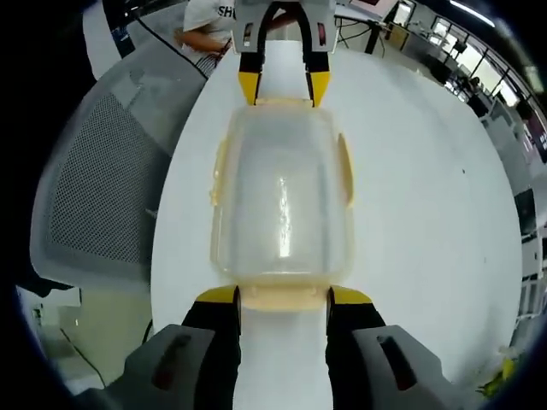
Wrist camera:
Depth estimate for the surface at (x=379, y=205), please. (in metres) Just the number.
0.216

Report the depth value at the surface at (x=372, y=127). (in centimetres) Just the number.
26.5

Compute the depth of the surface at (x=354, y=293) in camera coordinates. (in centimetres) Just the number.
9.3

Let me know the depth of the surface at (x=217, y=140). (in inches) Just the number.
9.7

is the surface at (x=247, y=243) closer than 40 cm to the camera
Yes.

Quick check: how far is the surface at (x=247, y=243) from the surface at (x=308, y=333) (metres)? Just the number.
0.123

